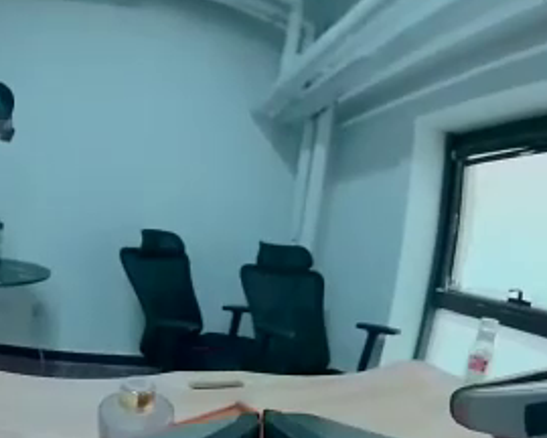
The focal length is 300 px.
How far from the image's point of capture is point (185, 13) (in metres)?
2.109

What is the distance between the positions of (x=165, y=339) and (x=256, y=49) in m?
2.220

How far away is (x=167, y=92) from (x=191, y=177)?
634 millimetres

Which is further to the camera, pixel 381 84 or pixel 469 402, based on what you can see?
pixel 381 84

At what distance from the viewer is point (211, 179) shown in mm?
2158

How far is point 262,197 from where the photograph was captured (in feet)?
7.604

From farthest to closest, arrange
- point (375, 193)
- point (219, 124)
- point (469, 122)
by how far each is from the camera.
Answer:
point (219, 124) → point (375, 193) → point (469, 122)

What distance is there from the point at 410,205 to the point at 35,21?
2678 mm

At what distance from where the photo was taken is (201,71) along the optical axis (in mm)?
2152

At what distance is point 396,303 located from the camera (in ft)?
4.754

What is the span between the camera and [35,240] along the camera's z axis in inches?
64.64

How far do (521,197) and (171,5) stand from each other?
2568 mm

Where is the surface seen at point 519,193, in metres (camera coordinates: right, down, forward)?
(1.162, -0.150, 1.266)

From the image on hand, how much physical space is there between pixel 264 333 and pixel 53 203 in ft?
5.246

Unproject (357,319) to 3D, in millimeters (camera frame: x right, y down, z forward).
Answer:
(478, 552, 1631)

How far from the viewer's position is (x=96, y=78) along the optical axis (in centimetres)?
183.6

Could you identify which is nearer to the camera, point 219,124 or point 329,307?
point 329,307

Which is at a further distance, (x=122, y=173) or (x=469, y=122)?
(x=122, y=173)

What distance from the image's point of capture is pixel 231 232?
2.206 m

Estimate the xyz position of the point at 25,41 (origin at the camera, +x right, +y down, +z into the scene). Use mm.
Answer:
(-1648, -1283, 1614)

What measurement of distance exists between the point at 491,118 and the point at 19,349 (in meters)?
3.086

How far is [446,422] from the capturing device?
1.620 feet

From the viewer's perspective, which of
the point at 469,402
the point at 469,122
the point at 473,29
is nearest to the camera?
the point at 469,402
